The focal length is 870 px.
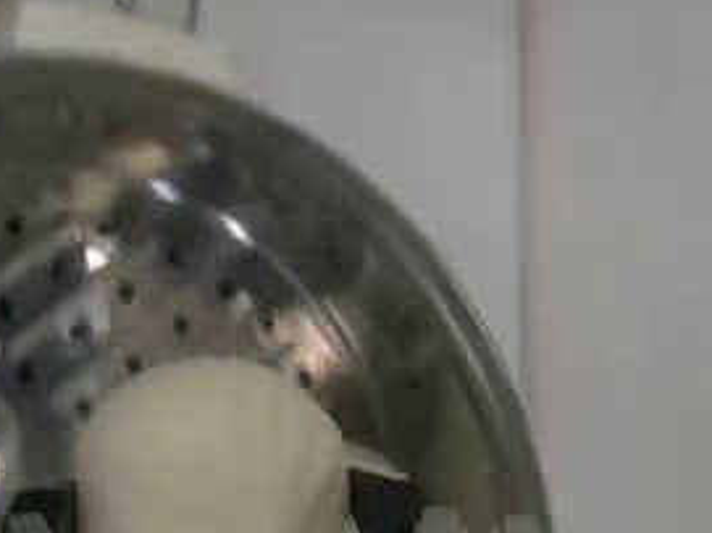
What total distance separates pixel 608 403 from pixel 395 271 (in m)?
0.281

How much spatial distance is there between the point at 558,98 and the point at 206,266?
1.264 feet

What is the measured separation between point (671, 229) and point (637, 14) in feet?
0.500

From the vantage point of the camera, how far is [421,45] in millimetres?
630

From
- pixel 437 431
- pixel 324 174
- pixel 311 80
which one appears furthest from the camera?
pixel 311 80

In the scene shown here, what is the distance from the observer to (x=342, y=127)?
0.576 meters

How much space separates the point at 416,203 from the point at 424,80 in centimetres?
9.4

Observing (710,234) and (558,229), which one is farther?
(558,229)

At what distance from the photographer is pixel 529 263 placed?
621mm

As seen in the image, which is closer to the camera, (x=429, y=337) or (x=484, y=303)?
(x=429, y=337)

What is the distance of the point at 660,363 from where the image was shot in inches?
20.58

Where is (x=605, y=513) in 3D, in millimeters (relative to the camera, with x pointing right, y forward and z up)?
(140, 530, -143)

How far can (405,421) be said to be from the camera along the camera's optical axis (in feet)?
1.090

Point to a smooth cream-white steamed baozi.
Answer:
(219, 471)

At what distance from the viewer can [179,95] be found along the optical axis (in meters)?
0.271

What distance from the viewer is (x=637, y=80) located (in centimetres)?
58.7

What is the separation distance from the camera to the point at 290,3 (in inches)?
22.99

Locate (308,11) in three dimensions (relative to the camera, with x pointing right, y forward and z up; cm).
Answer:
(-3.4, 58.9, 17.0)
